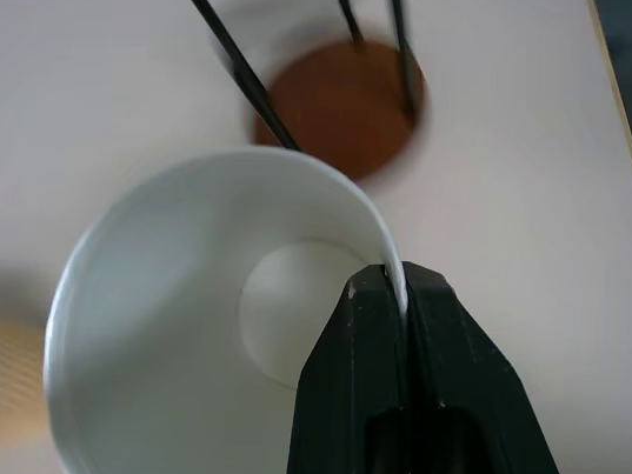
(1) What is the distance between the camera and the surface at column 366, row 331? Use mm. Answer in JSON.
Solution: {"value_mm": 68}
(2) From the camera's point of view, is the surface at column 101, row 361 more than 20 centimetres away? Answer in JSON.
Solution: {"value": false}
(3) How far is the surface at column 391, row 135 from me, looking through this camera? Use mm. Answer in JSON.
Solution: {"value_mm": 250}
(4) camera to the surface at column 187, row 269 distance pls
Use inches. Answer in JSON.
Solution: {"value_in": 5.0}
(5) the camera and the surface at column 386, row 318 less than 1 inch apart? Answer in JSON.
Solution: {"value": false}
